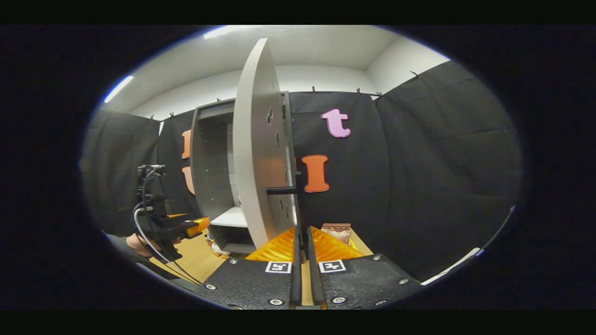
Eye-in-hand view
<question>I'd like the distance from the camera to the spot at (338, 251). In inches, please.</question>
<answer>~3.6 in</answer>
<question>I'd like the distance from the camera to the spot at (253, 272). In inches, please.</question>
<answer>~2.4 in</answer>
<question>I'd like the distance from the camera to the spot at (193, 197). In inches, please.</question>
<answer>~35.0 in</answer>
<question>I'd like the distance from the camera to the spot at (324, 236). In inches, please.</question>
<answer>~4.8 in</answer>
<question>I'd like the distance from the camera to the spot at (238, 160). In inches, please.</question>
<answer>~4.8 in</answer>
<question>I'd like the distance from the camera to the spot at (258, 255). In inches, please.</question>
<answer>~3.4 in</answer>
